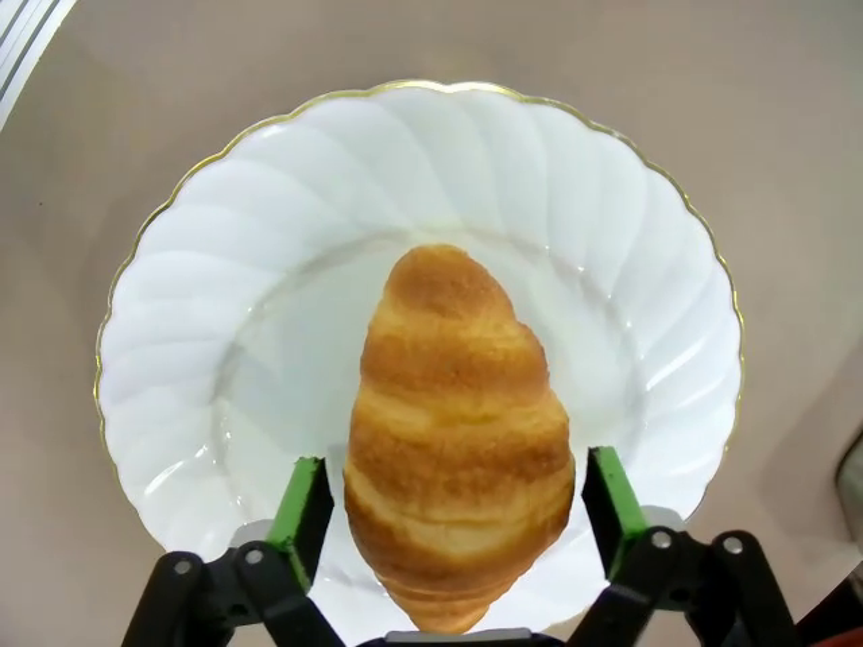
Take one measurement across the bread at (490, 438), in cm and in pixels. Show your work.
Actual span ≈ 5.8 cm
Edges: (348, 438), (569, 438)
Span in pixels = 569 - 348 = 221 px
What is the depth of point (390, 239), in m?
0.126
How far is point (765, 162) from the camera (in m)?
0.135
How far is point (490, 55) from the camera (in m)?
0.119
